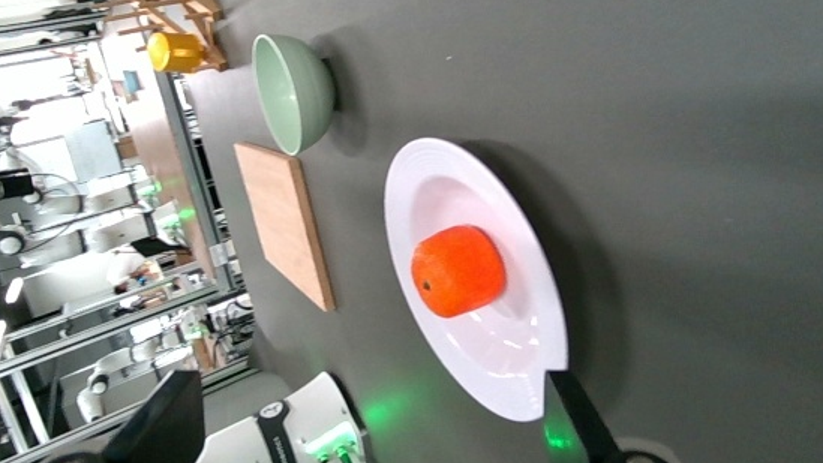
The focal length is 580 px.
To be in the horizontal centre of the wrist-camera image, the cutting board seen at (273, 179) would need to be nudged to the right.
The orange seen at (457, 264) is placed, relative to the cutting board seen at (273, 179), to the right in this shot.
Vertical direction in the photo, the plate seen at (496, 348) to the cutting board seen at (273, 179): up.
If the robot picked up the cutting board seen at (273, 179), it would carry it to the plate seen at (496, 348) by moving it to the right in the frame.
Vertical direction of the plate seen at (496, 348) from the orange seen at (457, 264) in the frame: down
